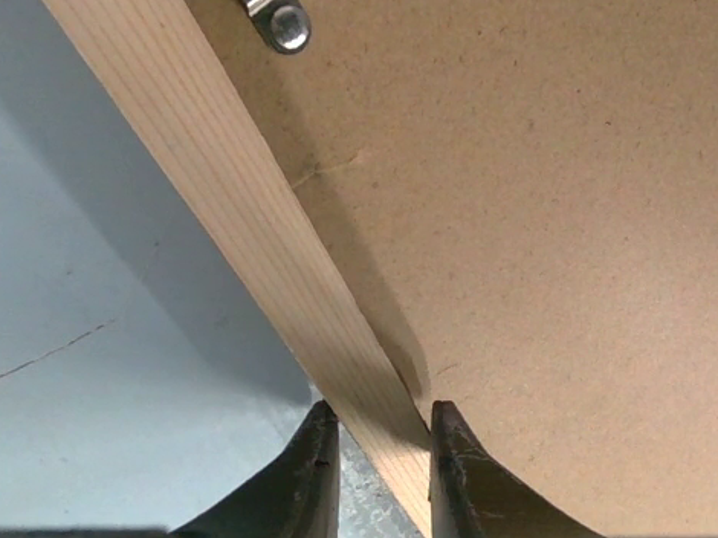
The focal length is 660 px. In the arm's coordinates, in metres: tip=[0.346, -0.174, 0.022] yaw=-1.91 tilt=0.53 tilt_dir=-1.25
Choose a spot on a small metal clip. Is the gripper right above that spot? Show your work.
Small metal clip: pixel (286, 26)
Spot straight below the gripper: (386, 412)
Offset right in the image ≈ -0.014 m
Offset up in the image ≈ 0.082 m
Image right, in the arm's axes = (cos(yaw), sin(yaw)) = (cos(-1.91), sin(-1.91)) = (-0.333, -0.943)
Image up, in the arm's axes = (-sin(yaw), cos(yaw)) = (0.943, -0.333)
Move = offset right × image right + offset up × image up = -0.014 × (-0.333, -0.943) + 0.082 × (0.943, -0.333) = (0.082, -0.014) m
Target = tip + move = (0.346, -0.174) + (0.082, -0.014) = (0.428, -0.188) m
Distance to move = √(0.082² + (-0.014)²) = 0.083 m
Lined up (within 0.02 m)? 0.083 ≥ 0.02, so no
